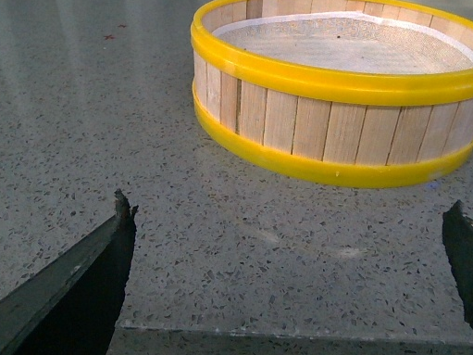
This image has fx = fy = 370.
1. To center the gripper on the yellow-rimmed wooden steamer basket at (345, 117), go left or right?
right
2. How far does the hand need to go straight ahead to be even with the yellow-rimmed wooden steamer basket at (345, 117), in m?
0.094
